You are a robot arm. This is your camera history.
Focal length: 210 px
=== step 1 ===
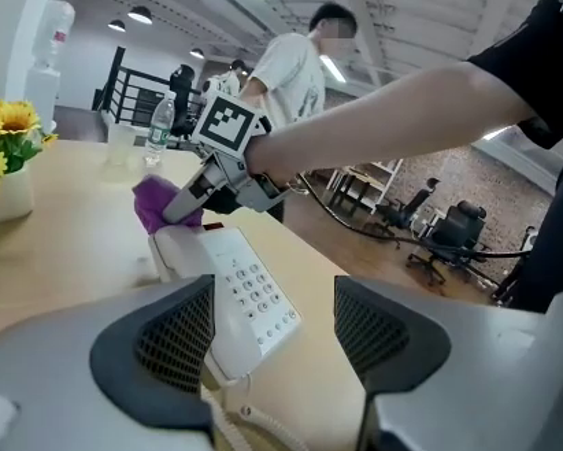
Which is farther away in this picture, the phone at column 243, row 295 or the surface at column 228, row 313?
The phone at column 243, row 295.
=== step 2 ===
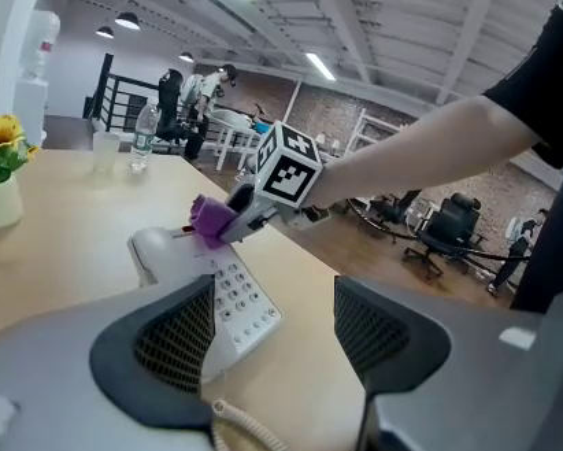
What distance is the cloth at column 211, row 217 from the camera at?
29.6 cm.
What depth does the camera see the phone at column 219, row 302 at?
27.7 cm.
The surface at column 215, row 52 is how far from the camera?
443.0 cm.
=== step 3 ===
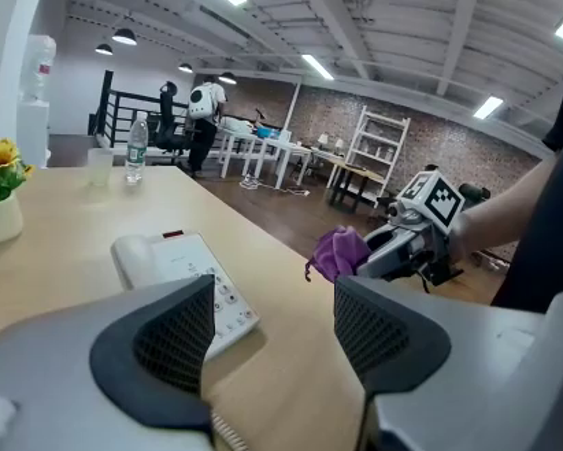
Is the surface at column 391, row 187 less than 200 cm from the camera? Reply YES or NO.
NO.
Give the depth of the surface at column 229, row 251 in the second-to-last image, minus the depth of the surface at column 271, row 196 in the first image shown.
7.1 cm.
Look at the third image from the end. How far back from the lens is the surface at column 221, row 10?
274.5 cm.
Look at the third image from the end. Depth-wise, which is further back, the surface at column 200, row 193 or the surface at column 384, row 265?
The surface at column 384, row 265.
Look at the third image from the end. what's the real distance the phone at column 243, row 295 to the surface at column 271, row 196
14.3 cm.
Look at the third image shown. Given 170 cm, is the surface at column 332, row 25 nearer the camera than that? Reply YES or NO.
NO.
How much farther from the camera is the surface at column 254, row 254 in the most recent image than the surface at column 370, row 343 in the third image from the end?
42.3 cm.
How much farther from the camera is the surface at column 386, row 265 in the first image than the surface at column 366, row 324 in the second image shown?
263.9 cm.
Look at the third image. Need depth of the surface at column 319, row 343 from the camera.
33.6 cm.
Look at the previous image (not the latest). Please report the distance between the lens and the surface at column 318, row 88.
451.3 cm.
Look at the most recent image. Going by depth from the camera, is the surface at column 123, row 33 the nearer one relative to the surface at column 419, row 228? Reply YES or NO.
NO.
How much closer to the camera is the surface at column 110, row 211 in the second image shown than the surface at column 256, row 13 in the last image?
213.0 cm.
